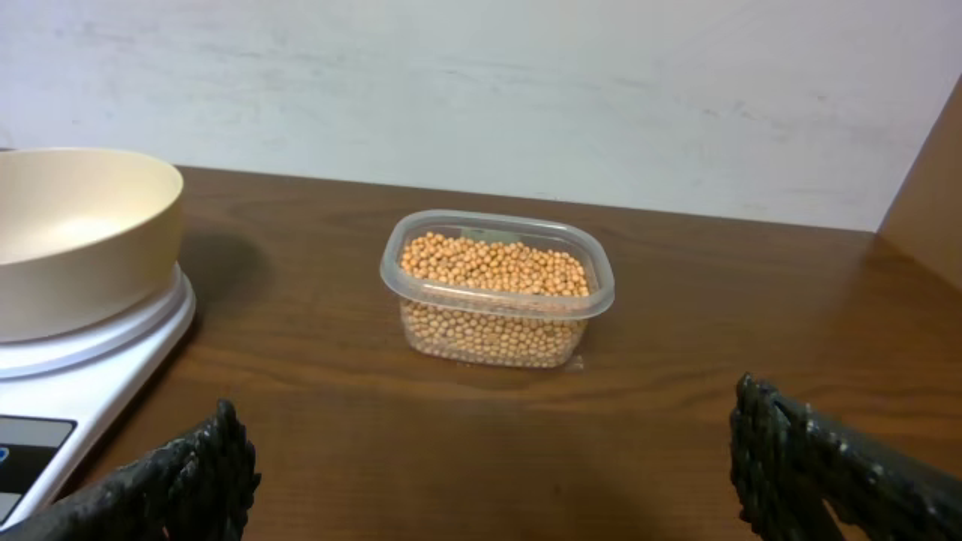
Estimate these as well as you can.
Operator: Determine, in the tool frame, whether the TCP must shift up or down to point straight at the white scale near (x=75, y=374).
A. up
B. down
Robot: B.
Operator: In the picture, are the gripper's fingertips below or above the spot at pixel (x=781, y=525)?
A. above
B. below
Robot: A.
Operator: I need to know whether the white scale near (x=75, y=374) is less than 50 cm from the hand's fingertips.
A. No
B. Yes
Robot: B.
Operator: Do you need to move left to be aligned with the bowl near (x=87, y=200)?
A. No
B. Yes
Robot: B.
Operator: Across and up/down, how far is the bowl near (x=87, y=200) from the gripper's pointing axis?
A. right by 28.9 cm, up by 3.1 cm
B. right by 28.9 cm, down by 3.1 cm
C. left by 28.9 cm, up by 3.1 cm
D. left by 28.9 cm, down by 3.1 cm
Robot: D.
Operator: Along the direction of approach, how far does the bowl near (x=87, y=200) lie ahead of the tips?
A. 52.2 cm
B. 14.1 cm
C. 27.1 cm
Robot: C.
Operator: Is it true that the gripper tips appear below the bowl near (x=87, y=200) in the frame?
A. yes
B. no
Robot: A.
